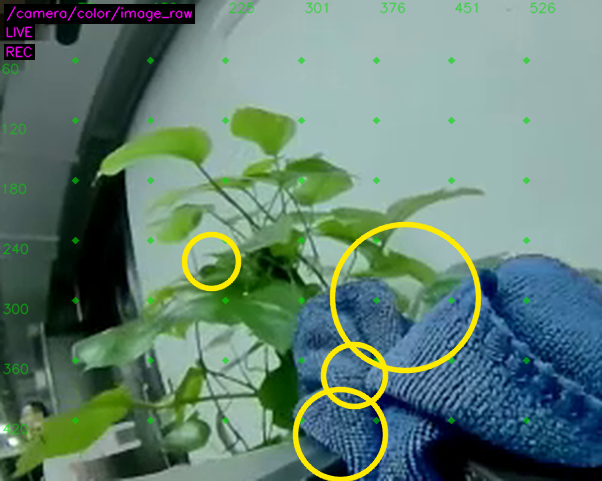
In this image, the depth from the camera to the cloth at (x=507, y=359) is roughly 0.2 ft.
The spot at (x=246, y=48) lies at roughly 4.8 ft from the camera.
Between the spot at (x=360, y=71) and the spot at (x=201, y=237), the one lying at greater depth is the spot at (x=201, y=237).
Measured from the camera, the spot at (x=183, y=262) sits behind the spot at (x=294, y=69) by 2.0 ft.
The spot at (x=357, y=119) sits 3.1 ft from the camera.
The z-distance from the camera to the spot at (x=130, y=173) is 8.5 ft.
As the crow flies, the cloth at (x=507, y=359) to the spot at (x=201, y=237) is 5.5 ft.
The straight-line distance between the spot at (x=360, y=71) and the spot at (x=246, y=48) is 2.4 ft.
